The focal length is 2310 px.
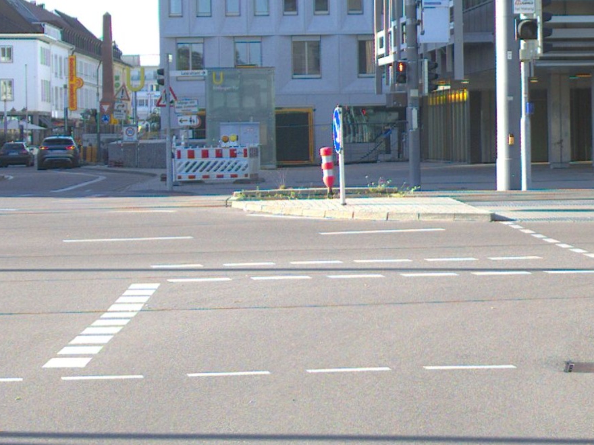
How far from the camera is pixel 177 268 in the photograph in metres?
22.3

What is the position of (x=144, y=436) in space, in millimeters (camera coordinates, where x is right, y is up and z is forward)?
(-713, -997, 10927)

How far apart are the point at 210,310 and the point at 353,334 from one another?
254 centimetres

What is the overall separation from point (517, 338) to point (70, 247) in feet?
34.8

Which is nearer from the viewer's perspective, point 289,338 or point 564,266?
point 289,338

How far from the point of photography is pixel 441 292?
19344 millimetres

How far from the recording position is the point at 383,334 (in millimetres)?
15492

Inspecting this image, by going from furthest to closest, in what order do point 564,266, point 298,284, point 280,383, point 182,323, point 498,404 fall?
point 564,266
point 298,284
point 182,323
point 280,383
point 498,404

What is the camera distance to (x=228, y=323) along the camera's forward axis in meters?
16.6

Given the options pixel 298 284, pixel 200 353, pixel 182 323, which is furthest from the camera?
pixel 298 284

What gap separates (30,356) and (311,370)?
198 cm

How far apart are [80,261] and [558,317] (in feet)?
24.9

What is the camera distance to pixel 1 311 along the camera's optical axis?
17858mm

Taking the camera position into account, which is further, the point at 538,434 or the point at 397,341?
the point at 397,341

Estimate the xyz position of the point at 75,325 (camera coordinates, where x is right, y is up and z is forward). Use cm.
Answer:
(-157, -72, 1651)

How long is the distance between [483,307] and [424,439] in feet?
23.3

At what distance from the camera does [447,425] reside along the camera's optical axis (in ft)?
37.0

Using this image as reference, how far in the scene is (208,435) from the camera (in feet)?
35.9

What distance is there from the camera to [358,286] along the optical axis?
19.8 m

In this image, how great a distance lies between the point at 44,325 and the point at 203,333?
1.29m

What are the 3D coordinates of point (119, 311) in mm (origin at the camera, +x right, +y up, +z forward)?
(-1365, -677, 17857)

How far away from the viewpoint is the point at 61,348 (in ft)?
49.0

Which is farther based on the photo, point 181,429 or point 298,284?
point 298,284
